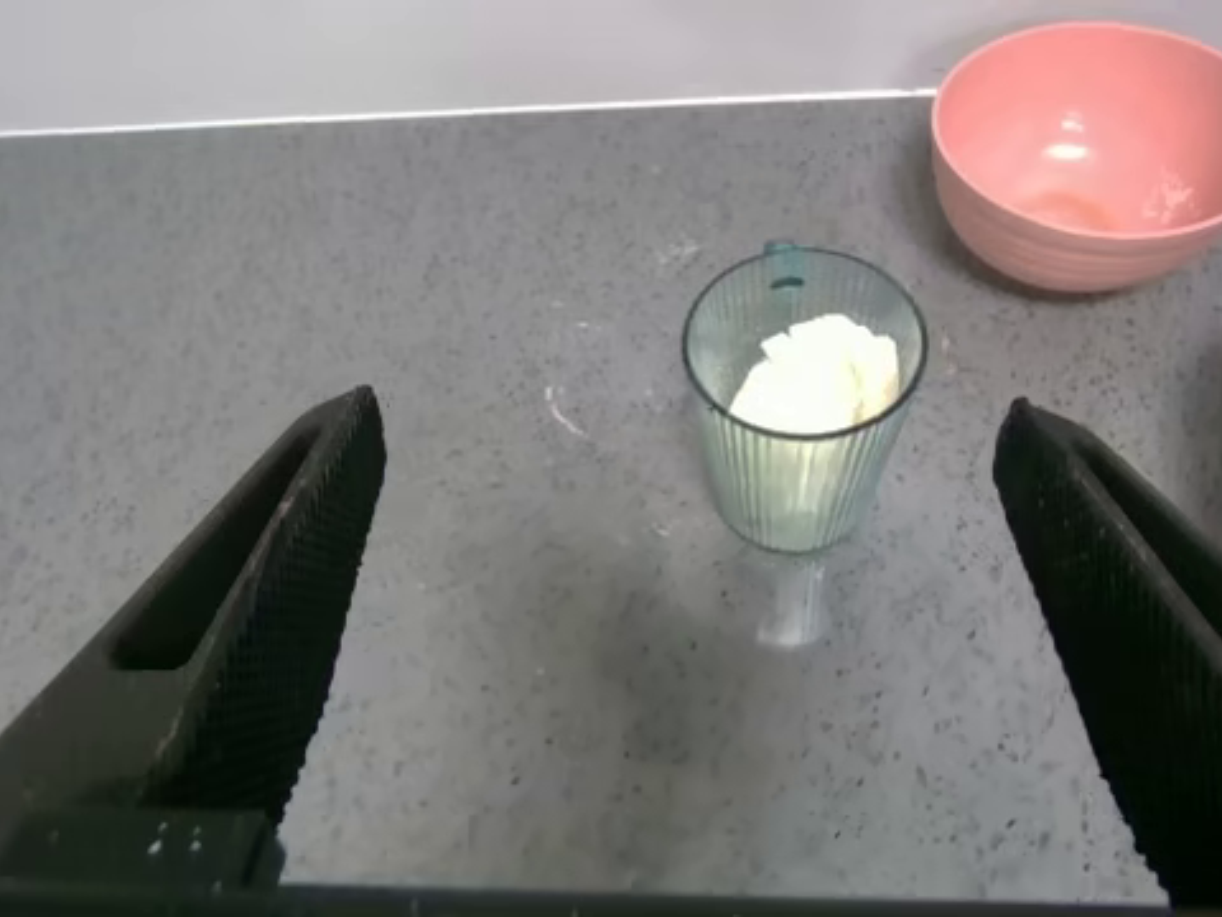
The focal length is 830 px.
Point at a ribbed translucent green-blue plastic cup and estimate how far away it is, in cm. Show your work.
Location: (793, 480)
Edge pixels: (687, 354), (895, 436)
Size in pixels = √((895 - 687)² + (436 - 354)²) = 224 px
Physical size ≈ 7.8 cm
Distance from the camera = focal length · physical size / size in pixels = 830 · 7.8 / 224 = 28.9 cm
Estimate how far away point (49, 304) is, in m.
0.525
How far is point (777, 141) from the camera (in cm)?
50.9
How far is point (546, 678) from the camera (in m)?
0.349
